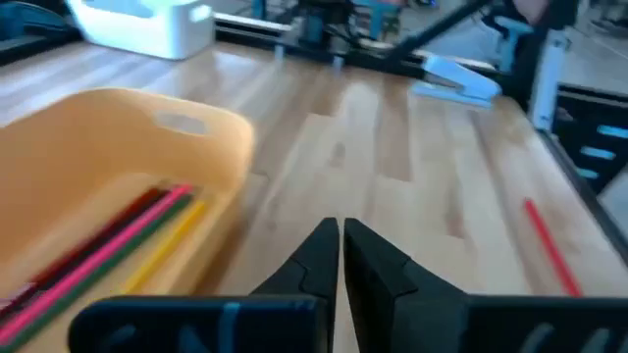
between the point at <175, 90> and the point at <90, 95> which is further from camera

point at <175, 90>

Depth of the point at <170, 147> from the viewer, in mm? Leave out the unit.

259

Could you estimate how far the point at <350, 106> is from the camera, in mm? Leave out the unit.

442

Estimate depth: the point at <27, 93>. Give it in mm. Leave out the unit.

370

